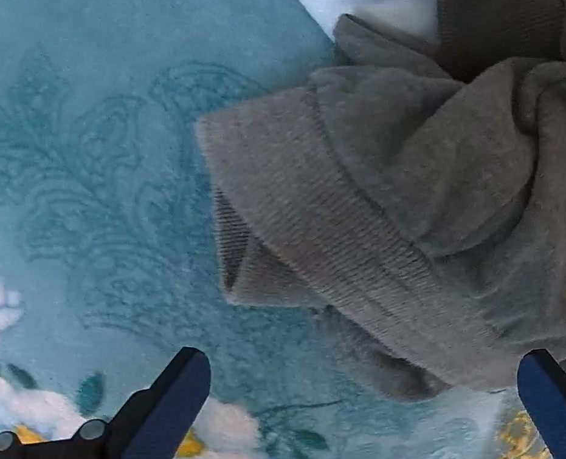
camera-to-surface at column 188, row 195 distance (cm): 8.6
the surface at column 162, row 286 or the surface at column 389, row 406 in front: surface at column 162, row 286
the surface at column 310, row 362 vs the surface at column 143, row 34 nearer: surface at column 143, row 34
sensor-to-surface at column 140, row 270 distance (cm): 8.4
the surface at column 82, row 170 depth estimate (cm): 7.7
